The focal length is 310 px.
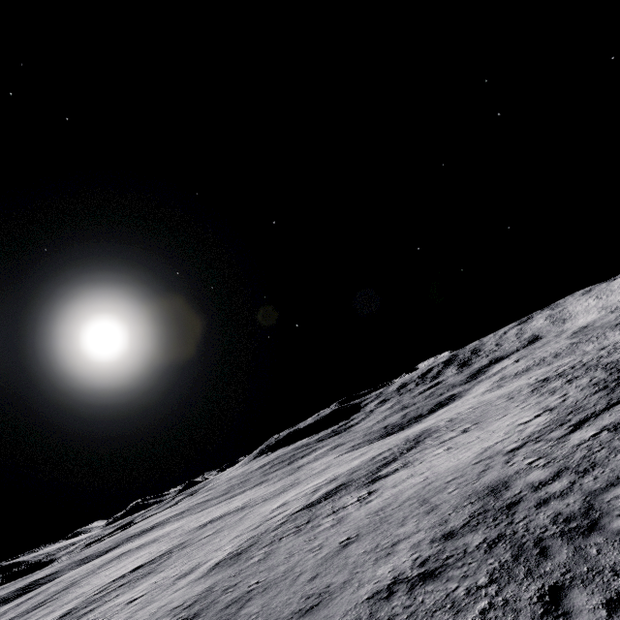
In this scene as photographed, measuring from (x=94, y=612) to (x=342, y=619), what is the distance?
23991 millimetres

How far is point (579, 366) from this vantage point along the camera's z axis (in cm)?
2902

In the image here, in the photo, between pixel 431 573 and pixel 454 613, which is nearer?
pixel 454 613

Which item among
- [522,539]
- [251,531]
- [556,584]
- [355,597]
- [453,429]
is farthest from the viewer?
[453,429]

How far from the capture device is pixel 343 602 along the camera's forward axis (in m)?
9.16

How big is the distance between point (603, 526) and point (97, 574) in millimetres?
51295

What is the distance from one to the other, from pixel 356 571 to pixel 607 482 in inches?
320

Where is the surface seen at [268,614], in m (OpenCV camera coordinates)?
(-1.38, 10.22, 10.40)

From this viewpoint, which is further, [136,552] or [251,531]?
[136,552]

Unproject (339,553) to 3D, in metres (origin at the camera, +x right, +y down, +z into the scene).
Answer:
(1.18, 9.72, 12.37)

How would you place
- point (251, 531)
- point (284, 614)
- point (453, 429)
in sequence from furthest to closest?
point (453, 429)
point (251, 531)
point (284, 614)

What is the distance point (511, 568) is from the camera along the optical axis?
7.41 m

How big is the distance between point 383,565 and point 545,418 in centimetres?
1278

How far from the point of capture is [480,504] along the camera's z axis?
10984mm

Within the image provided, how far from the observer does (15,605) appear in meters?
44.8

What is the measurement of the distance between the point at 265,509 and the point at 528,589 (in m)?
27.7

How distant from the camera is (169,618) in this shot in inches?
554

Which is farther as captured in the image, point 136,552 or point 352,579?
point 136,552

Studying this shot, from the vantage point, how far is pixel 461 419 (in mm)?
28781

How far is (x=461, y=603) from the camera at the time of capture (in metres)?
7.12

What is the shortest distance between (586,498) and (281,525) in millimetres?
18206

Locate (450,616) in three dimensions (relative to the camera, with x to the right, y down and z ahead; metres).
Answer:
(3.14, 6.83, 6.91)

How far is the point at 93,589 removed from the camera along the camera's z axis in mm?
29719
